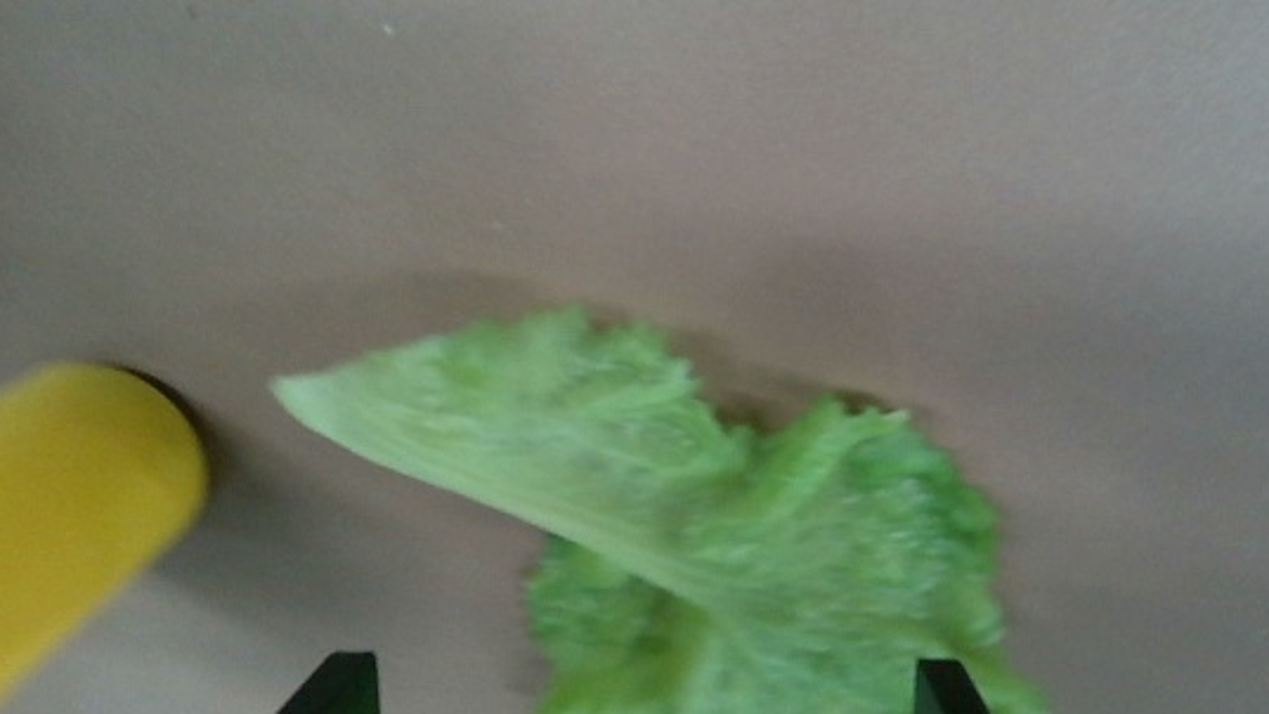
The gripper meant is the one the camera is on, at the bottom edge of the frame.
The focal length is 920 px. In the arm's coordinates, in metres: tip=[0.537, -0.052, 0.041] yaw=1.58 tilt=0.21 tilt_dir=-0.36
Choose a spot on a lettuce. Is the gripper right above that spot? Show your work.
Lettuce: pixel (738, 596)
Where the gripper would land: (672, 590)
Gap right in the picture ~ 0.015 m
Gap up in the picture ~ 0.004 m
Picture right, in the arm's axes = (cos(yaw), sin(yaw)) = (cos(1.58), sin(1.58)) = (-0.009, 1.000)
Picture up, in the arm's axes = (-sin(yaw), cos(yaw)) = (-1.000, -0.009)
Move = gap right * picture right + gap up * picture up = 0.015 * (-0.009, 1.000) + 0.004 * (-1.000, -0.009) = (-0.004, 0.015) m
Goal = tip + move = (0.537, -0.052) + (-0.004, 0.015) = (0.533, -0.037) m
Length of the move = sqrt((-0.004)**2 + 0.015**2) = 0.016 m
Lined up (within 0.02 m)? 0.016 < 0.02, so yes
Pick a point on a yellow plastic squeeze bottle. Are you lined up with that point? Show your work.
Yellow plastic squeeze bottle: pixel (81, 474)
Where the gripper would land: (672, 590)
Gap right in the picture ~ -0.112 m
Gap up in the picture ~ 0.032 m
Picture right, in the arm's axes = (cos(yaw), sin(yaw)) = (cos(1.58), sin(1.58)) = (-0.009, 1.000)
Picture up, in the arm's axes = (-sin(yaw), cos(yaw)) = (-1.000, -0.009)
Move = gap right * picture right + gap up * picture up = -0.112 * (-0.009, 1.000) + 0.032 * (-1.000, -0.009) = (-0.031, -0.112) m
Goal = tip + move = (0.537, -0.052) + (-0.031, -0.112) = (0.506, -0.164) m
Length of the move = sqrt((-0.031)**2 + (-0.112)**2) = 0.116 m
Lined up (within 0.02 m)? 0.116 >= 0.02, so no
